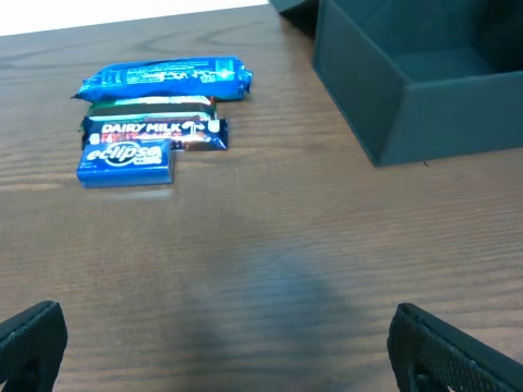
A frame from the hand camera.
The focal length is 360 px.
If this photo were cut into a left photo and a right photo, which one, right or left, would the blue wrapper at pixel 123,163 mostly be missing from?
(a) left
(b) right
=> b
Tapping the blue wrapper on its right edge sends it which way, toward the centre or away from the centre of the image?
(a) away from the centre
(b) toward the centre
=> a
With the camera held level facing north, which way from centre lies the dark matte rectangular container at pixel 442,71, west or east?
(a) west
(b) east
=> b
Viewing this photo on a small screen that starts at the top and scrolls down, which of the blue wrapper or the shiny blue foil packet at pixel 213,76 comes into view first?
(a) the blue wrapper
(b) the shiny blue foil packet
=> b
